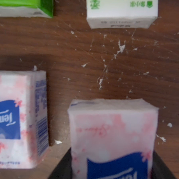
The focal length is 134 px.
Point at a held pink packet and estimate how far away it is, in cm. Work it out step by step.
Pixel: (111, 139)
Edge pixels: (71, 148), (153, 148)
Size in pixels = 153 - 71 = 82 px
True size ~ 4.4 cm
Depth = focal length * true size / size in pixels = 134 * 4.4 / 82 = 7.2 cm
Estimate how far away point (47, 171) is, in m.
0.142
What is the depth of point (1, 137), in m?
0.111
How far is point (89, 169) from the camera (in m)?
0.066
